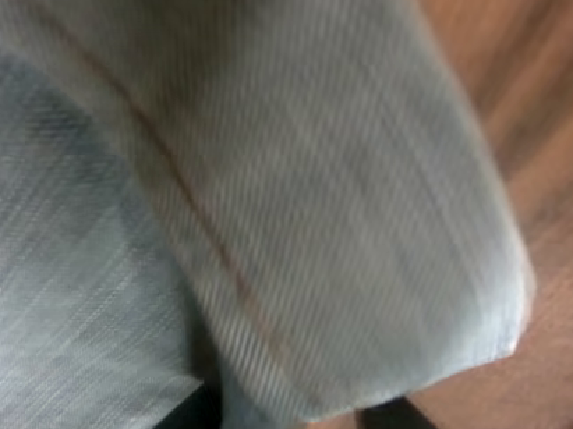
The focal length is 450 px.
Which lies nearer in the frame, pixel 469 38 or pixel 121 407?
pixel 469 38

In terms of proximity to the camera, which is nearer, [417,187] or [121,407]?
[417,187]

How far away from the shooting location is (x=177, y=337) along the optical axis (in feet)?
0.241

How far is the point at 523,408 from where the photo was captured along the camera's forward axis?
112 mm

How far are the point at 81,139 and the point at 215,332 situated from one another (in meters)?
0.036

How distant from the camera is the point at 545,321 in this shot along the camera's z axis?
0.292ft

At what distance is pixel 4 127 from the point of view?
0.163 feet

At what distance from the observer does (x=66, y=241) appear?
0.059 metres

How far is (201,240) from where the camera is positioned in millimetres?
61

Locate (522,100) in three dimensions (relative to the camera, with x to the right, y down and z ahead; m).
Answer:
(0.030, -0.014, 0.057)

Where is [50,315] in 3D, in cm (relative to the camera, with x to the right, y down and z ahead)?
(-3.5, 1.5, 6.7)

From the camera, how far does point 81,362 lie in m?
0.074

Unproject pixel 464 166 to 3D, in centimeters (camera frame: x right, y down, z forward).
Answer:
(2.4, -0.6, 6.0)

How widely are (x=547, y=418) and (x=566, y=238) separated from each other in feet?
0.226

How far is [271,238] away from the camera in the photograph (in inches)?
2.46

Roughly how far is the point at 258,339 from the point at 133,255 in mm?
24

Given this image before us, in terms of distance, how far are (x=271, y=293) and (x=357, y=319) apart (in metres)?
0.015

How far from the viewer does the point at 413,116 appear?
0.055 metres

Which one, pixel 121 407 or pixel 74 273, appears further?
pixel 121 407

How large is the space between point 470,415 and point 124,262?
0.095 m

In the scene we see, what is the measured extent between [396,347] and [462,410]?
0.048m
